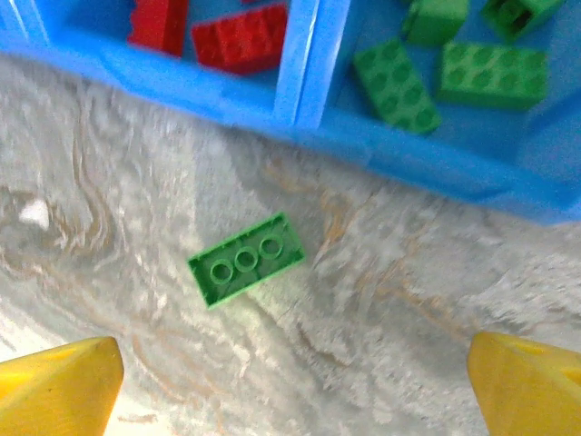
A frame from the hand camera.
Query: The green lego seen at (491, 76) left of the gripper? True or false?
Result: false
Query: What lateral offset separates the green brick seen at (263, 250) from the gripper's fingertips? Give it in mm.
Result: 17 mm to the left, more or less.
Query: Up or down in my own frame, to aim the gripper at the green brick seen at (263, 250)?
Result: It's down.
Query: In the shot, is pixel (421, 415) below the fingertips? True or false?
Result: True.
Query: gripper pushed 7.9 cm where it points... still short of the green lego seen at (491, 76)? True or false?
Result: true
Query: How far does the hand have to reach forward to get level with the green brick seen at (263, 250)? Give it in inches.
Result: Estimated 4 in.
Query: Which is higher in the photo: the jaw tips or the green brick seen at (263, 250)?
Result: The green brick seen at (263, 250) is higher in the photo.
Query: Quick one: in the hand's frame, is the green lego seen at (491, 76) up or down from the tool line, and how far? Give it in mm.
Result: You'd move 59 mm up.
